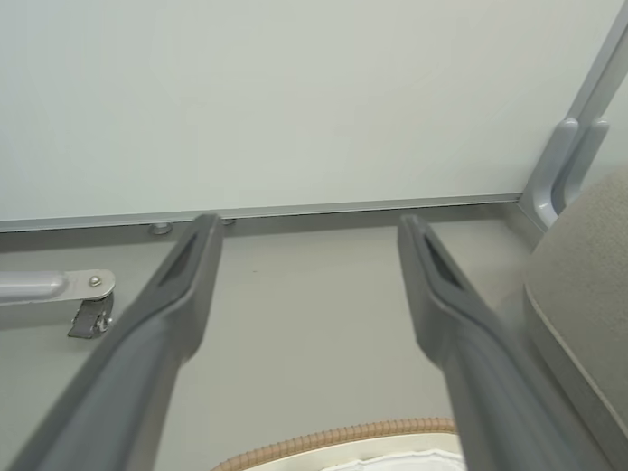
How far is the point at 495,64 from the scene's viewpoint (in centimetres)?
62.2

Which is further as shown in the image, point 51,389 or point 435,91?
point 435,91

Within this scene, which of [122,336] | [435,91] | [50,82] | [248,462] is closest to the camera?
[122,336]

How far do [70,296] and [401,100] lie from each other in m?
0.510

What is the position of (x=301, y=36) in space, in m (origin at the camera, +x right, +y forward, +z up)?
(-0.014, 0.521, 0.243)

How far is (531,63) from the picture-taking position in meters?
0.637

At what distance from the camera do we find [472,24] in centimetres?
57.1

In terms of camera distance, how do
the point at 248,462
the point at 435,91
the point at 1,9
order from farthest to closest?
the point at 435,91 → the point at 1,9 → the point at 248,462

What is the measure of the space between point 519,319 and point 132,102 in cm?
64.0

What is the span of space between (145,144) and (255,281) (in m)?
0.260

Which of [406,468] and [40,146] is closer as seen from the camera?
[406,468]

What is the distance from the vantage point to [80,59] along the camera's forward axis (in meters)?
0.473

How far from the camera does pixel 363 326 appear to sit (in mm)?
652

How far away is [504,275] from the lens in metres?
0.770

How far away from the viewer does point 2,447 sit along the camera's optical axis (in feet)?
1.535

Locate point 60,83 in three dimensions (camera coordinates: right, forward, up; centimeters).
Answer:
(-29.3, 48.4, 17.6)

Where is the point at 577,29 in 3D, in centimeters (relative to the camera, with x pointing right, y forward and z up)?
(38.0, 61.7, 29.6)

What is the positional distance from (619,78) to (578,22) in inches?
6.01

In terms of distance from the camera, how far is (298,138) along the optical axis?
2.043 feet

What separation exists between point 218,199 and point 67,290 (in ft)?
0.778

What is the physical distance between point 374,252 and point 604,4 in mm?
495

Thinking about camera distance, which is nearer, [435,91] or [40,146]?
[40,146]

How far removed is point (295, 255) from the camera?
737mm
